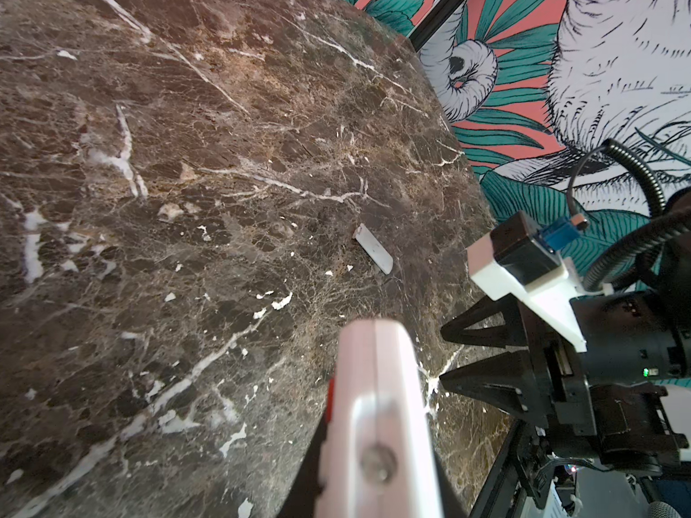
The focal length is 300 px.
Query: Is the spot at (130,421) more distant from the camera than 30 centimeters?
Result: No.
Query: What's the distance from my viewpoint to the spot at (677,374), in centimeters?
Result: 17.9 centimeters.
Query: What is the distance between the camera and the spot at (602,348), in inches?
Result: 7.5 inches.
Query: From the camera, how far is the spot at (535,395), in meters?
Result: 0.202 meters.
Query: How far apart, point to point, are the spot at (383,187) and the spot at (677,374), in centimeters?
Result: 32.2 centimeters.
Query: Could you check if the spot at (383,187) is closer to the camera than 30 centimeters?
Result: No.
